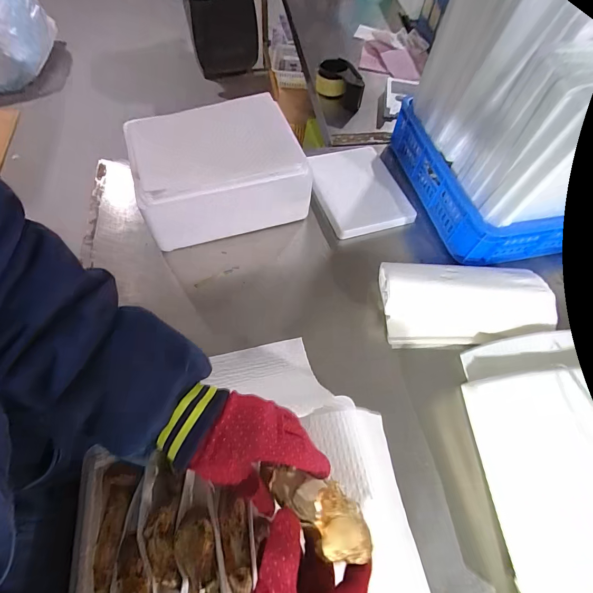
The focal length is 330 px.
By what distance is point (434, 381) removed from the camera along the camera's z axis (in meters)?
0.540

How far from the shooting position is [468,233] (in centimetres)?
59.9

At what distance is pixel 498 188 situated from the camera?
53.6 centimetres

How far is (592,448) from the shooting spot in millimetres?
413

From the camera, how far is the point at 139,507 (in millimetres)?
327

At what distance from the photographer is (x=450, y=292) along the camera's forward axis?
54.5 centimetres

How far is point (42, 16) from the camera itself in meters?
1.926

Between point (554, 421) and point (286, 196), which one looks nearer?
point (554, 421)

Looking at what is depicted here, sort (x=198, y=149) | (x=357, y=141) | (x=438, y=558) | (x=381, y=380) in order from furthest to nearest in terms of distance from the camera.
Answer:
(x=357, y=141) → (x=198, y=149) → (x=381, y=380) → (x=438, y=558)

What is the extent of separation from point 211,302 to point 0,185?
356 mm

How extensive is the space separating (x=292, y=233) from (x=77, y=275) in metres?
0.445

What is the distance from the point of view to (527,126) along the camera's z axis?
1.532 ft

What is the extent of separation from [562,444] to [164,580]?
1.596 feet

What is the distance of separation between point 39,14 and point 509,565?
9.904 feet

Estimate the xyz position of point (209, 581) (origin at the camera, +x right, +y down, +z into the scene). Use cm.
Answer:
(-7.6, 24.9, 28.7)

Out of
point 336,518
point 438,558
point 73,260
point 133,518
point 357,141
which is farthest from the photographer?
point 357,141

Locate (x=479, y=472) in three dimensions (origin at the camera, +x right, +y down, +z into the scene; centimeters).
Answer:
(26.5, 25.5, 47.6)

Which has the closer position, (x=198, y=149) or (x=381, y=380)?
(x=381, y=380)

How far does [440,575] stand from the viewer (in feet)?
1.319

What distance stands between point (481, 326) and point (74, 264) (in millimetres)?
569

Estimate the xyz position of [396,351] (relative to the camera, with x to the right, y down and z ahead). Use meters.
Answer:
(0.167, 0.092, 0.550)

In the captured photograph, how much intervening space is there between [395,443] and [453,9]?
740 millimetres

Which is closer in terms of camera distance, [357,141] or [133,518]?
[133,518]
